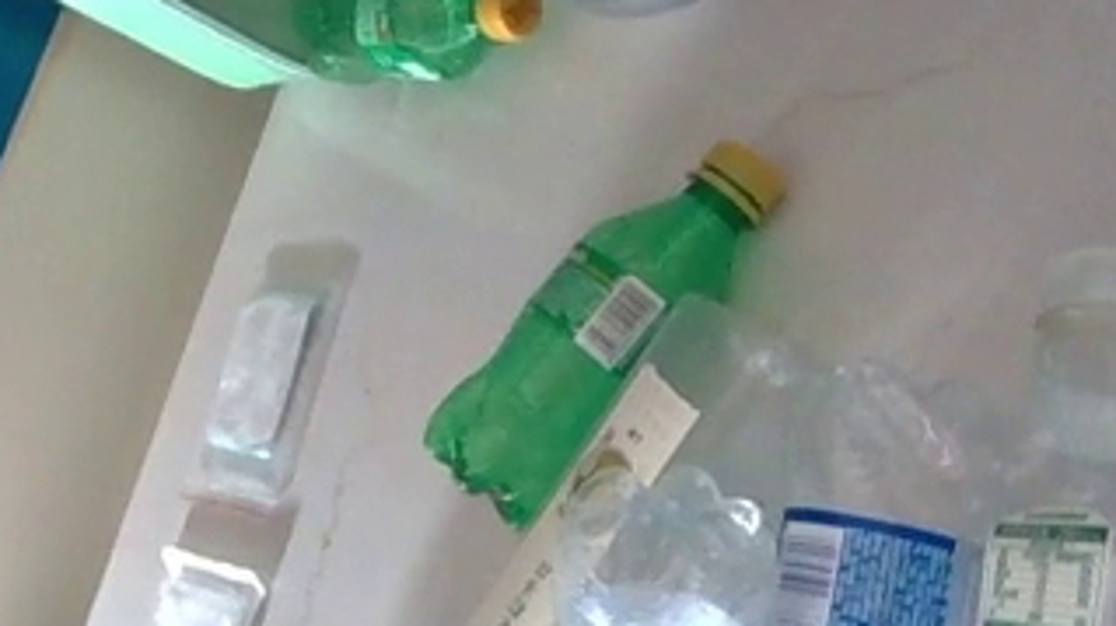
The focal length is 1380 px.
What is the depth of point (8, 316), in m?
0.823
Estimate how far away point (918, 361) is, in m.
0.443
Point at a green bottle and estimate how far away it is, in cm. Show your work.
Position in the image: (592, 344)
Endpoints: (465, 489), (754, 151)
Apparent size = sqrt((754 - 465)^2 + (489 - 151)^2) = 445 px
Real size ≈ 16.2 cm
Depth = focal length * real size / apparent size = 1380 * 16.2 / 445 = 50.2 cm
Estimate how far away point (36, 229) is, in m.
0.831
